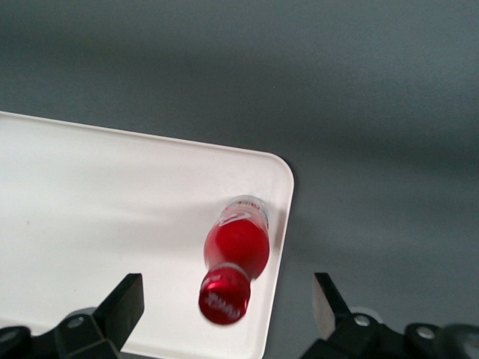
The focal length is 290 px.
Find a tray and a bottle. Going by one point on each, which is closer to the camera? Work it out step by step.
Tray: pixel (102, 205), depth ~ 34.3 cm
Bottle: pixel (236, 243), depth ~ 20.3 cm
Compare the depths: 20.3 < 34.3
Closer to the camera: bottle
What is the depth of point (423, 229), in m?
0.327
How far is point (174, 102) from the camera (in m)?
0.324
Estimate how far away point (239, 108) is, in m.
0.321
